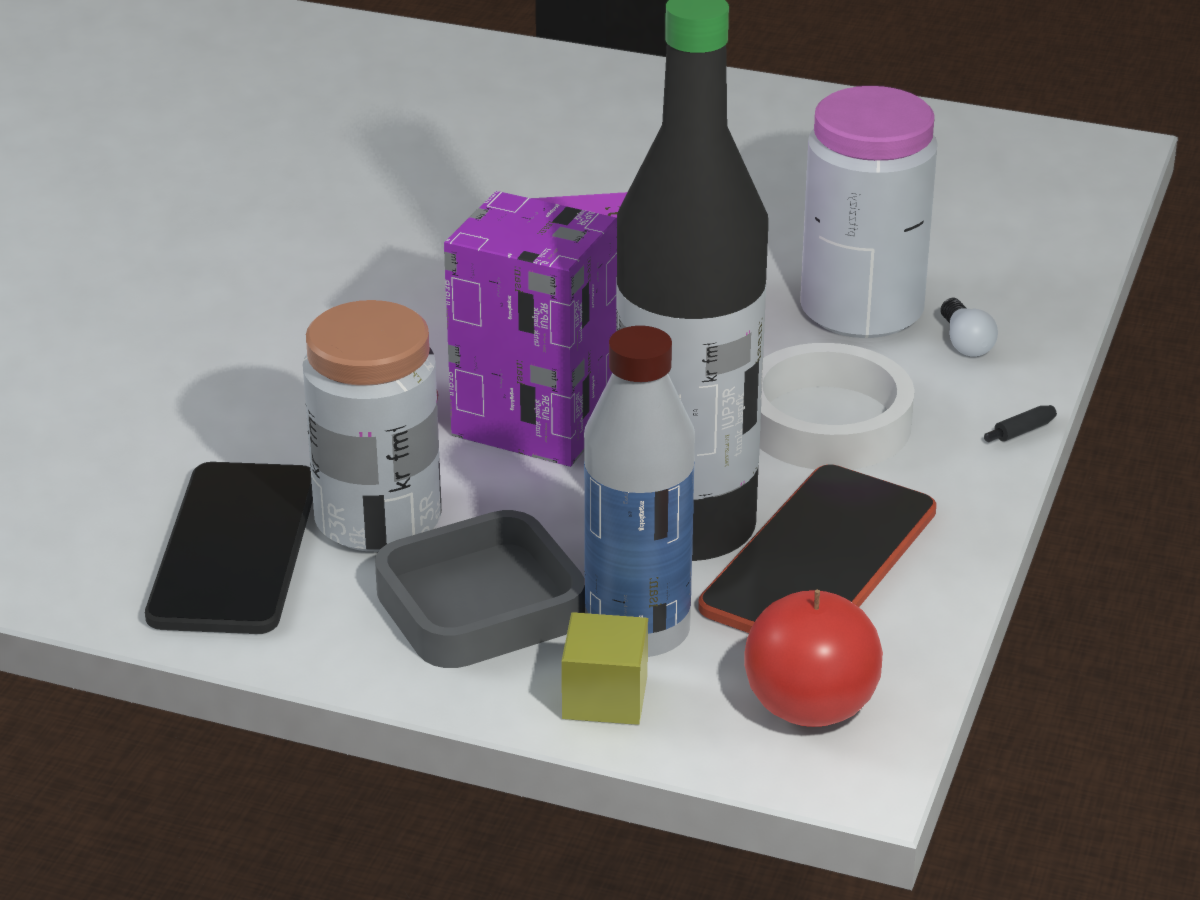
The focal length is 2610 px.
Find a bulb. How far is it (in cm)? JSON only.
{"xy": [969, 328], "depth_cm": 152.6}
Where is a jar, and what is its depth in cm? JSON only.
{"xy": [372, 424], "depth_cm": 133.2}
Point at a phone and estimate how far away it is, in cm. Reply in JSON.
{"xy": [232, 549], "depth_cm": 137.3}
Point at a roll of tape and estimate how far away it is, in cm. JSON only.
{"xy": [838, 373], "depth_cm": 151.1}
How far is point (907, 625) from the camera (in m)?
1.332
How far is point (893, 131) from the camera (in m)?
1.490
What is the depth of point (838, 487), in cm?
141.9
